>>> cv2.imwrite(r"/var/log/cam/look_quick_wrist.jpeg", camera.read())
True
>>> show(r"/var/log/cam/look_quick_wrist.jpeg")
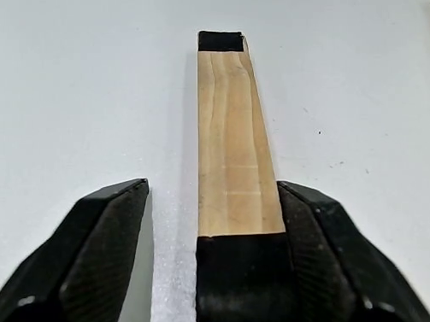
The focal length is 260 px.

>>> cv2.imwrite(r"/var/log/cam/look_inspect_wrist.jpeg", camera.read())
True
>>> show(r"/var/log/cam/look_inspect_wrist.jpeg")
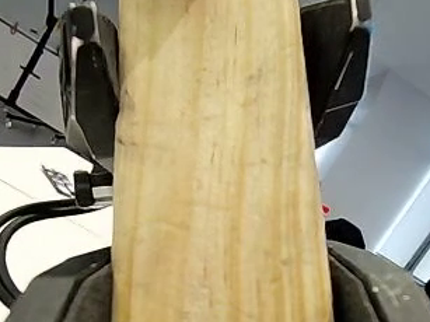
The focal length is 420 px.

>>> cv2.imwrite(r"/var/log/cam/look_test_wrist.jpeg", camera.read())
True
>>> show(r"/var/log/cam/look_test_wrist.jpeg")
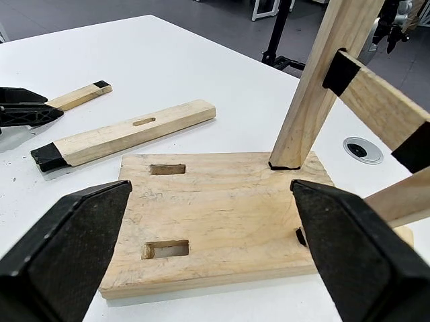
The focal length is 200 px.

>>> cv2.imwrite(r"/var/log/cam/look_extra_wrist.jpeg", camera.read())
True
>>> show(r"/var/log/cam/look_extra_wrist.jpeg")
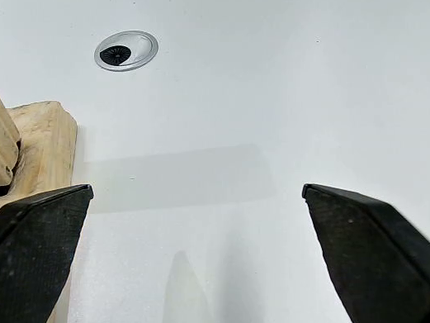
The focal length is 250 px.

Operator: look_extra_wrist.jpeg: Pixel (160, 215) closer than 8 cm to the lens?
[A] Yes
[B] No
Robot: [B]
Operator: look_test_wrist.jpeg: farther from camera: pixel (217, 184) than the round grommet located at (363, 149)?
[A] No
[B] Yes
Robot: [A]
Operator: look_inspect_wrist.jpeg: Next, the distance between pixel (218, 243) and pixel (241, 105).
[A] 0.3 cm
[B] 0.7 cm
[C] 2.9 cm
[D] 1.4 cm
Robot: [C]
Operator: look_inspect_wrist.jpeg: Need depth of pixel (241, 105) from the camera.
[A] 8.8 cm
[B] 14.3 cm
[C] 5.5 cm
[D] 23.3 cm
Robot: [A]
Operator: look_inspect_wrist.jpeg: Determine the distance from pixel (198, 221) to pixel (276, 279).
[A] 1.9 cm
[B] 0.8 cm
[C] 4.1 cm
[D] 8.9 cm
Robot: [A]
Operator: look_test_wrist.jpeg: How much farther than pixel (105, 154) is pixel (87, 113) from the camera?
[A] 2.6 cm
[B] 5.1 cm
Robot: [B]
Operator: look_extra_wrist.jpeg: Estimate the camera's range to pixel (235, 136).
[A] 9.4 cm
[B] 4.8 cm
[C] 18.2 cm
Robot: [C]
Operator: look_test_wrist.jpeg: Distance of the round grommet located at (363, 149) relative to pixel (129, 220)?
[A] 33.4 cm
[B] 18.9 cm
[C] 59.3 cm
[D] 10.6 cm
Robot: [A]
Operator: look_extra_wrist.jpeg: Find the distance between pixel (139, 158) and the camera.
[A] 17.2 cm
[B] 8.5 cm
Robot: [A]
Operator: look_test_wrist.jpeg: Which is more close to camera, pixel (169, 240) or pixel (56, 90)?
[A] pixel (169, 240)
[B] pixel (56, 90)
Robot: [A]
